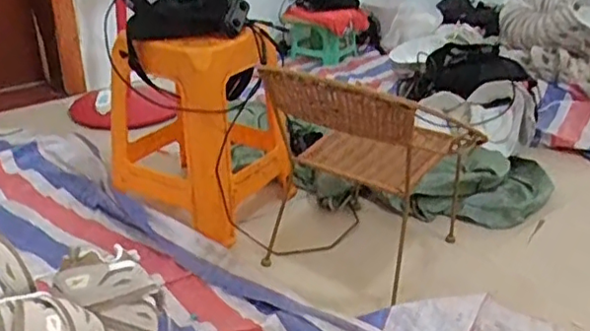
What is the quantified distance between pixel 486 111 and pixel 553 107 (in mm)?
529

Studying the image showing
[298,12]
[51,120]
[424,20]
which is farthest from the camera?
[424,20]

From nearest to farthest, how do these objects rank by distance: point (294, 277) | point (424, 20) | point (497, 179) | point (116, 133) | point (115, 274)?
point (115, 274) → point (294, 277) → point (116, 133) → point (497, 179) → point (424, 20)

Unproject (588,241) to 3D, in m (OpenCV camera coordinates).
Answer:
(0.798, 0.208, 1.669)

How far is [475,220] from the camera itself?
157.5 centimetres

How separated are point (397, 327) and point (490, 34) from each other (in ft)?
4.76

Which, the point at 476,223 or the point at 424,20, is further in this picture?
the point at 424,20

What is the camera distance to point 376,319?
1199 millimetres

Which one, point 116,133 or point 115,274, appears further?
point 116,133

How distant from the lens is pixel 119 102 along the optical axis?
56.40 inches

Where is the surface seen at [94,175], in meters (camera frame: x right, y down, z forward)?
(-0.547, 0.028, 1.672)

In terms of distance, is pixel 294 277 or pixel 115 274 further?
pixel 294 277

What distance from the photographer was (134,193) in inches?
58.20

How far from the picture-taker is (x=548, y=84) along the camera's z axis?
2299 millimetres

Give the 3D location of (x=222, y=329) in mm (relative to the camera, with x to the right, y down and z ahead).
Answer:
(-142, 321, 1199)

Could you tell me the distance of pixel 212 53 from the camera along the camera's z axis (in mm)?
1297

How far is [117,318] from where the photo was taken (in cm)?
90.5

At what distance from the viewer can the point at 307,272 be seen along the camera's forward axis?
1.38m

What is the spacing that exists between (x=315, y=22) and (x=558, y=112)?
0.97 meters

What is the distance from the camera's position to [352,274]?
1.39 m

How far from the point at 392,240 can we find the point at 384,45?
4.620 feet

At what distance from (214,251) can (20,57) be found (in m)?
1.35

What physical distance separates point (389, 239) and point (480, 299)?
0.35 meters
